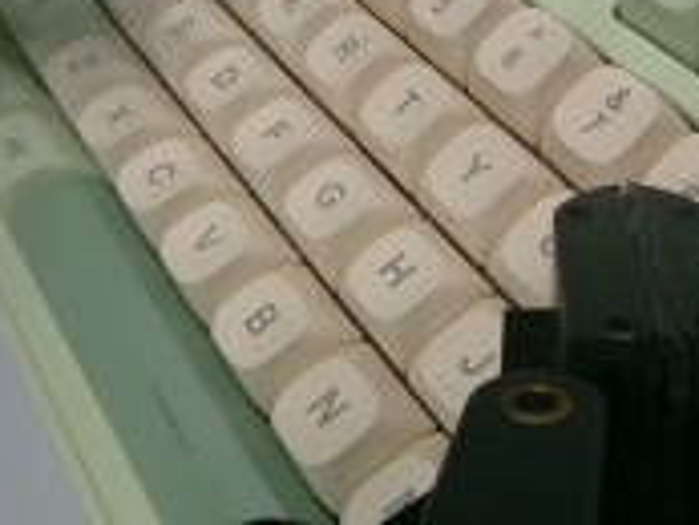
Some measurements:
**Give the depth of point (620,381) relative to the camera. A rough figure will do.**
71 mm

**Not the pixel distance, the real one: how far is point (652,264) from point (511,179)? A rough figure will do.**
49 mm

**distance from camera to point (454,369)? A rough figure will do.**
118 mm

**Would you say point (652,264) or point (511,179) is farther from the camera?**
point (511,179)

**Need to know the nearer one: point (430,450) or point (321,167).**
point (430,450)

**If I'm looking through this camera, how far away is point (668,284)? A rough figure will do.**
76 mm

